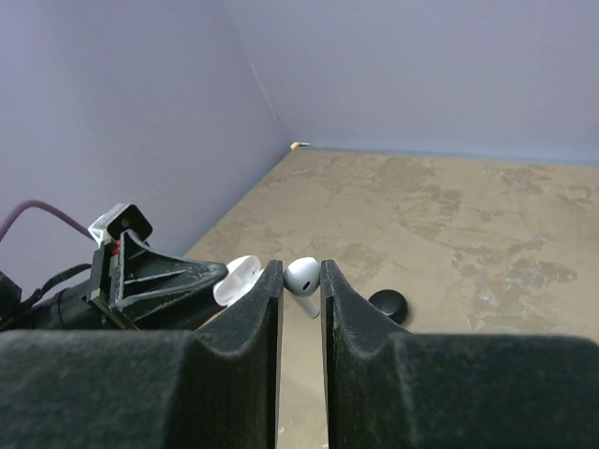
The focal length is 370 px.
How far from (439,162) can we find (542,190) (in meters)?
0.17

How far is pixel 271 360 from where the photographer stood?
0.09 m

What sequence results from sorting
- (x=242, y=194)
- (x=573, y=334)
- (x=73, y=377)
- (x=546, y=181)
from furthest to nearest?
(x=242, y=194) → (x=546, y=181) → (x=573, y=334) → (x=73, y=377)

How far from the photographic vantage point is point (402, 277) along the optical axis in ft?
1.54

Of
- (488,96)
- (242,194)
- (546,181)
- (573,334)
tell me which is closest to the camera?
(573,334)

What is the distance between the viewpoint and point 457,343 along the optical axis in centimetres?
3.4

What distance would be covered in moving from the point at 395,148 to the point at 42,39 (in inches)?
23.78

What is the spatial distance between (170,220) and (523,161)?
0.63 metres

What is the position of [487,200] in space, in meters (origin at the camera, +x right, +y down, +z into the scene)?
(0.251, -0.040, 0.505)

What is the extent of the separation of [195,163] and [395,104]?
0.41 m

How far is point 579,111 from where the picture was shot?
0.46 metres

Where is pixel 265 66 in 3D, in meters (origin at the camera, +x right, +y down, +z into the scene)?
(-0.086, -0.348, 0.782)

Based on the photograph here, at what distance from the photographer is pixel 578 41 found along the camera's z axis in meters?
0.41

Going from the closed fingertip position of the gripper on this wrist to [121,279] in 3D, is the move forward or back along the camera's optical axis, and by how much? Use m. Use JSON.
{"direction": "forward", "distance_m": 0.131}

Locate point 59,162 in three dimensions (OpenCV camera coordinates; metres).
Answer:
(-0.396, -0.108, 0.584)

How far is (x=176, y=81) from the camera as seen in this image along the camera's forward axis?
695mm

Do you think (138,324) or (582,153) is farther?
(582,153)

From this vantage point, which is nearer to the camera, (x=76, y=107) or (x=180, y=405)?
(x=180, y=405)

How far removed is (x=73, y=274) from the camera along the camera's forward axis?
0.981 feet

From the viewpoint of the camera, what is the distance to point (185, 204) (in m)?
0.75

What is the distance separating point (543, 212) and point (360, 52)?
14.78 inches

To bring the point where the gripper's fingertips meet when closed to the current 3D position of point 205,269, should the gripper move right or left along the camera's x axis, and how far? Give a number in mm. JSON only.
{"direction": "left", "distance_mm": 77}

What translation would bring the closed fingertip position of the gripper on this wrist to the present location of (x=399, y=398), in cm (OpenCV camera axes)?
(1.1, 0.2, -11.1)

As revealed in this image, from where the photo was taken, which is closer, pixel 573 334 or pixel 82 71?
pixel 573 334

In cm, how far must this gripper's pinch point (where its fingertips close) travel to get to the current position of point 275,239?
48.9

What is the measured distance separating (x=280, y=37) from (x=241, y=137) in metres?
0.22

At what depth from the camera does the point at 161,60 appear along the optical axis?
669 mm
